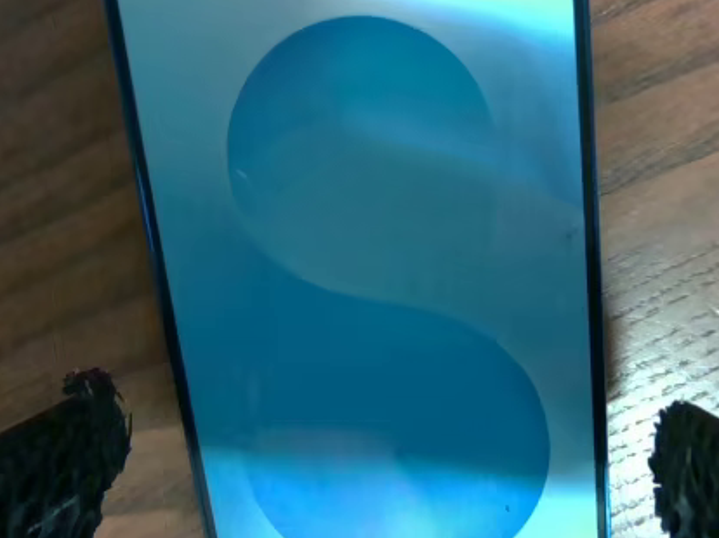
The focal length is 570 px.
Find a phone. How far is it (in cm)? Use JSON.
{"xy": [353, 51], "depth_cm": 9.0}
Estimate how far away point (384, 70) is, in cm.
9.1
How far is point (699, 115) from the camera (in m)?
0.10
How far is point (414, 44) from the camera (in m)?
0.09
